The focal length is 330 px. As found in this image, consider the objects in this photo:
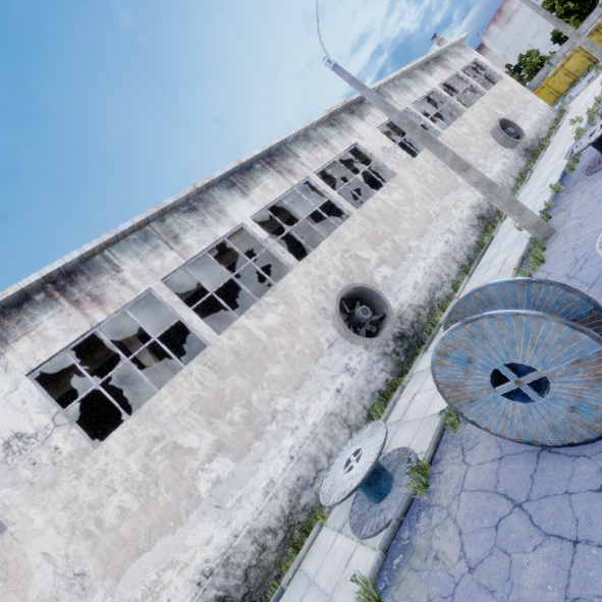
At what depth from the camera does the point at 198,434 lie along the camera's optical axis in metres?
8.86

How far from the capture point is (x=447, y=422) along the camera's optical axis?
646 cm

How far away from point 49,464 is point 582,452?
33.4ft

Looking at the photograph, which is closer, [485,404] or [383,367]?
[485,404]

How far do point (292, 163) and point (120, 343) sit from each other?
10121 millimetres

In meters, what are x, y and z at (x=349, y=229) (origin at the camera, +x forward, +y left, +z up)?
(13.53, -2.04, 3.01)

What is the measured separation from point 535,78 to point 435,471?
5319cm

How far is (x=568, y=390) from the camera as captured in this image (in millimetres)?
3813

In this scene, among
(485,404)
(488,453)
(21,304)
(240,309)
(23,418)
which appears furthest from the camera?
(240,309)

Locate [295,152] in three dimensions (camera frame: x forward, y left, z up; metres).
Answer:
(14.61, 0.23, 6.80)

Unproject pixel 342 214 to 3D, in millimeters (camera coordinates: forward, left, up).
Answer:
(39263, -5075, 10615)

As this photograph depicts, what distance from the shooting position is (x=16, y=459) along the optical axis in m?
7.62

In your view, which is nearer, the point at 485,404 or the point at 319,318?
the point at 485,404

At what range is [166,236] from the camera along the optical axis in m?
11.0

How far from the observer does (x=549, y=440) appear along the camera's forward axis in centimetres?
427

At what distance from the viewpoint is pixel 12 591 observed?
22.3 feet

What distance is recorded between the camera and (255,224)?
1228cm

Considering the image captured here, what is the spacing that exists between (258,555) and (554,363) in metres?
8.07

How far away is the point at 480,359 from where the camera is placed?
13.8 ft

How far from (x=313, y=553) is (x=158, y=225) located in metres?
10.4

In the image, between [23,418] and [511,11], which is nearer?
[23,418]

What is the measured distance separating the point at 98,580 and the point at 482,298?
952cm

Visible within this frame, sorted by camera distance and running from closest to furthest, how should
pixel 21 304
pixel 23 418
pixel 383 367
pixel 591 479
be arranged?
pixel 591 479 → pixel 23 418 → pixel 21 304 → pixel 383 367
